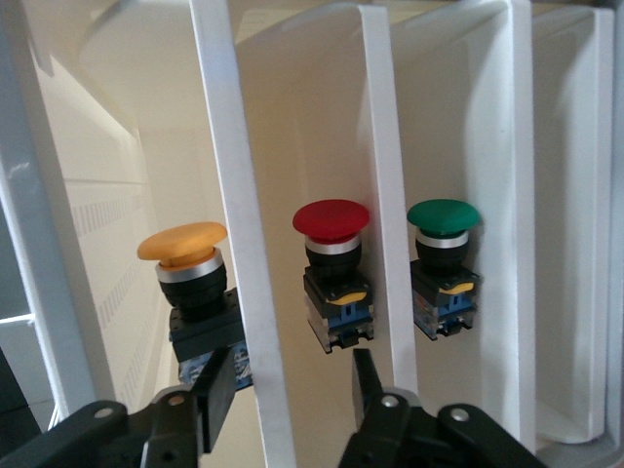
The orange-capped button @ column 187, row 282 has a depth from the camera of 161mm.
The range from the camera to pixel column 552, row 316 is 244mm.
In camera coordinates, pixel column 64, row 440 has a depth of 95mm.
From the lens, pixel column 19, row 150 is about 117mm away.
